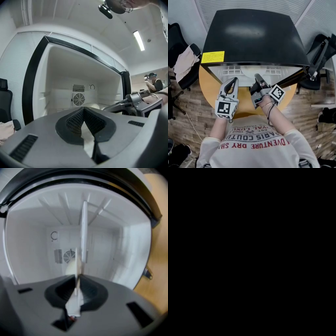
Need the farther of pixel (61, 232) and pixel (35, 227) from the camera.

Pixel (61, 232).

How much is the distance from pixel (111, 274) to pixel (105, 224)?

27.9 centimetres.

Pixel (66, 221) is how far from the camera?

16.5 centimetres.

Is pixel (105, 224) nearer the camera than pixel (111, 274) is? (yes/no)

Yes.

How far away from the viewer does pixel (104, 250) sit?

27.9 centimetres.

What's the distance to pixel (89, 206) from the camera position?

8.4 centimetres.

